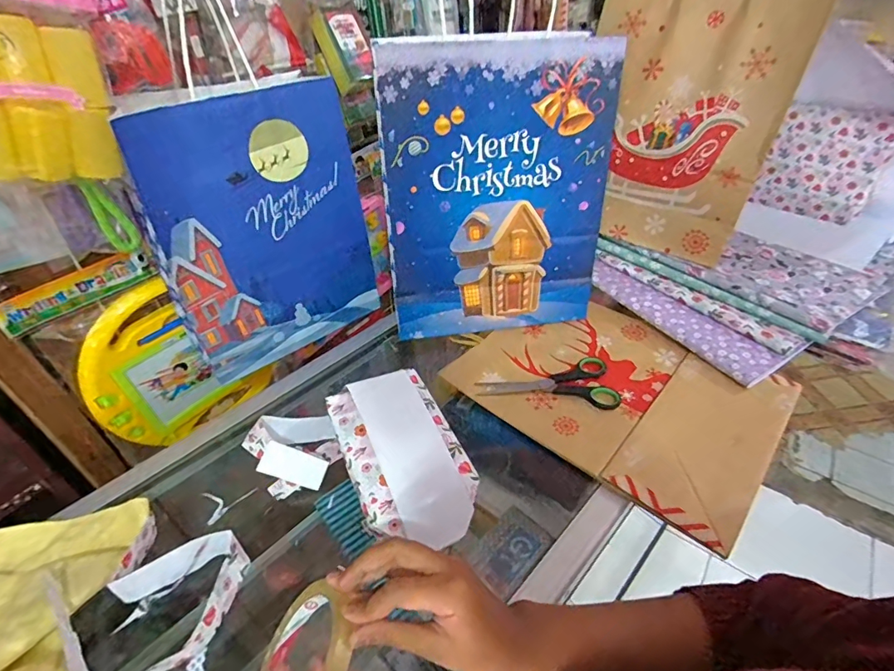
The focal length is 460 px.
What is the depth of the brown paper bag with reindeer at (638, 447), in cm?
54.7
